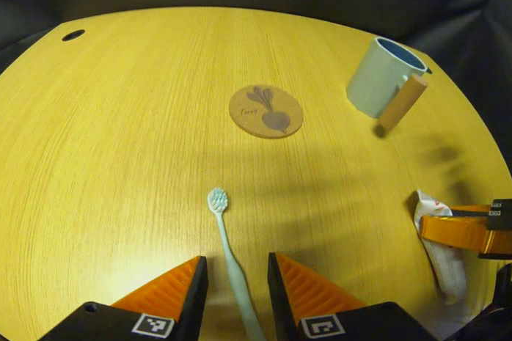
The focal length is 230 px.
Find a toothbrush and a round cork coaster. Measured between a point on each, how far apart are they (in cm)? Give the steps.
Toothbrush: pixel (235, 274), depth ≈ 15.3 cm
Round cork coaster: pixel (265, 111), depth ≈ 25.2 cm
Gap across the image ≈ 15.9 cm
Depth gap = 25.2 - 15.3 = 9.9 cm
Distance = sqrt(gap across the image^2 + depth gap^2) = sqrt(15.9^2 + 9.9^2) = 18.7 cm
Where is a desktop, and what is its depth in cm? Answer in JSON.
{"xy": [81, 149], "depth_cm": 20.1}
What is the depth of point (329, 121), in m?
0.260
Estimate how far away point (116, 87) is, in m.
0.253
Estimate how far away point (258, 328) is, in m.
0.127
